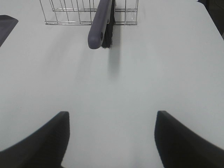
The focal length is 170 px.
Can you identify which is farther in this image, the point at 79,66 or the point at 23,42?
the point at 23,42

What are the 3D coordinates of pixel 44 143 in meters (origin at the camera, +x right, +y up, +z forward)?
(-0.030, -0.029, 0.080)

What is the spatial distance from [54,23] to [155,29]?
32.9 cm

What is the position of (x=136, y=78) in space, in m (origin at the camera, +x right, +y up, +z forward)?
(0.059, -0.001, 0.428)

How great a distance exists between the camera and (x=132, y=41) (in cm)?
51.7

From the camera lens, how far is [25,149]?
7.3 centimetres

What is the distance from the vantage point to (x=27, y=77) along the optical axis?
1.423ft

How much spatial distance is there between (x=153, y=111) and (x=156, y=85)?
0.07 m

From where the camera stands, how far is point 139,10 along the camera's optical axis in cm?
62.2

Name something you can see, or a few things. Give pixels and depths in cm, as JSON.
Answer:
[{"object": "brush", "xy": [99, 24], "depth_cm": 35.9}]

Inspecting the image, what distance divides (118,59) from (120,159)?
0.25 metres

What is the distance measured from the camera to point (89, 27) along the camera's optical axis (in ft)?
1.85

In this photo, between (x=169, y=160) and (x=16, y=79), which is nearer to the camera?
(x=169, y=160)

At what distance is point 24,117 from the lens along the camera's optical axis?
1.201ft

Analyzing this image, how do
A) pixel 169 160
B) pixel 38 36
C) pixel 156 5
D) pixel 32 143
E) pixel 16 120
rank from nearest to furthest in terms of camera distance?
pixel 32 143
pixel 169 160
pixel 16 120
pixel 38 36
pixel 156 5

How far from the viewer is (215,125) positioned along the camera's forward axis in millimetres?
350

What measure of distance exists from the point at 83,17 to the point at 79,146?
0.43 meters

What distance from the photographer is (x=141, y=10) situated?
0.62 metres
